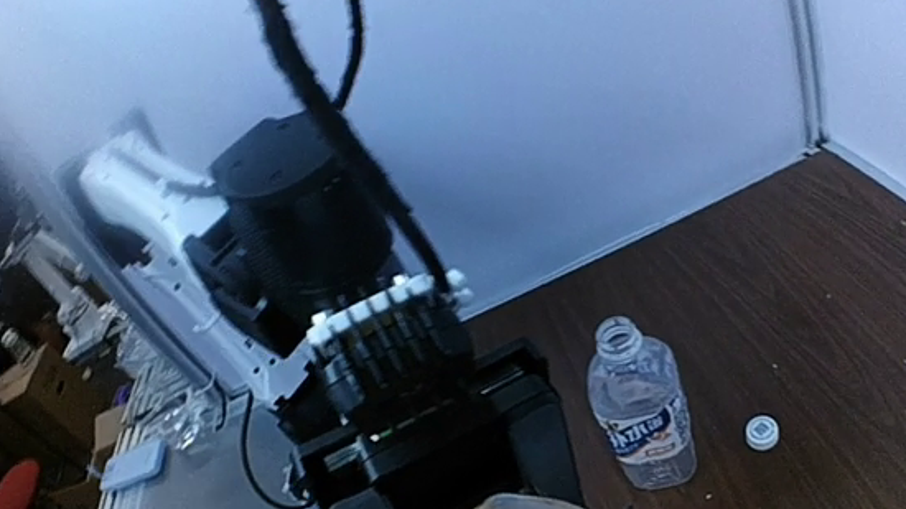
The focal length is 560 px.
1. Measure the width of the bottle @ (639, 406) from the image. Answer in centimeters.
It measures about 6.6 cm.
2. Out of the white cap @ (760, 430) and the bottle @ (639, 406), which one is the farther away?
The white cap sits farther back.
